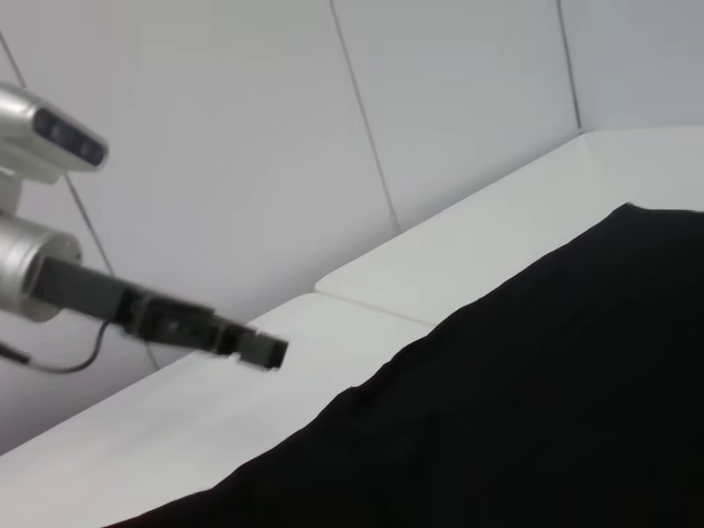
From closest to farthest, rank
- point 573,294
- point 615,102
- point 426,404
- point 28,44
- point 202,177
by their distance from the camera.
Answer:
point 426,404 → point 573,294 → point 28,44 → point 202,177 → point 615,102

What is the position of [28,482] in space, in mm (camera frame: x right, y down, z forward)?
(-307, 201, 624)

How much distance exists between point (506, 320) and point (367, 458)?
0.200 metres

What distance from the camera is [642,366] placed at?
48.2 cm

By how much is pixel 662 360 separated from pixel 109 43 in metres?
0.648

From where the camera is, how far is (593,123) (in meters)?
1.062

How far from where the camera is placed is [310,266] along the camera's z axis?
3.024 feet

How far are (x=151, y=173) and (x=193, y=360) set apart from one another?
22.9cm

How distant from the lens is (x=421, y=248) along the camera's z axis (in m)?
0.863

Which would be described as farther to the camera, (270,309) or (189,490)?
(270,309)

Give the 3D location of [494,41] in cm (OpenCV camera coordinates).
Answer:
(19.9, -32.9, 98.2)

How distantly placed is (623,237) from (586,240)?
0.119ft

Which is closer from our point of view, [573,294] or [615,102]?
[573,294]

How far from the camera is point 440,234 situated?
88.9cm

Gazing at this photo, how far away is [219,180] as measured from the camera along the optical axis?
839 millimetres

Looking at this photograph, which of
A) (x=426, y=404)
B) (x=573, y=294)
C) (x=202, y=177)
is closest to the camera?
(x=426, y=404)

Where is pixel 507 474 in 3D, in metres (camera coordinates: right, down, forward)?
(0.094, 0.132, 0.424)

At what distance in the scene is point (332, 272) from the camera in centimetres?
88.7

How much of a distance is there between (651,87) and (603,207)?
0.277 meters

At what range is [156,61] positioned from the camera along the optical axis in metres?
0.779

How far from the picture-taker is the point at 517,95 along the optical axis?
102.2 cm

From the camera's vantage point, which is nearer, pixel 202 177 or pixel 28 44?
pixel 28 44

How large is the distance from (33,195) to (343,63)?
0.414m
